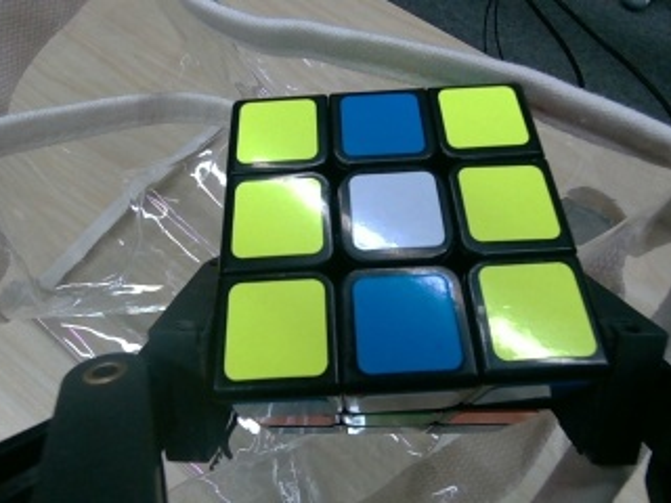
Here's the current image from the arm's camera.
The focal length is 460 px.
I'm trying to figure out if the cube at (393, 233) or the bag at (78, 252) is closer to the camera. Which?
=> The cube, by the look of it.
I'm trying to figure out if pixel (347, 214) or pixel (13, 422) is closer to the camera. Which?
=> Pixel (347, 214), by the look of it.
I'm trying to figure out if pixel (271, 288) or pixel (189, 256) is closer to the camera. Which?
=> Pixel (271, 288), by the look of it.
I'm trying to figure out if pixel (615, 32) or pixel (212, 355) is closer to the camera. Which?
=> Pixel (212, 355), by the look of it.
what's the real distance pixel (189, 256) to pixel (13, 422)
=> The distance is about 0.129 m.
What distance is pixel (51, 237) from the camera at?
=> Approximately 0.294 m.
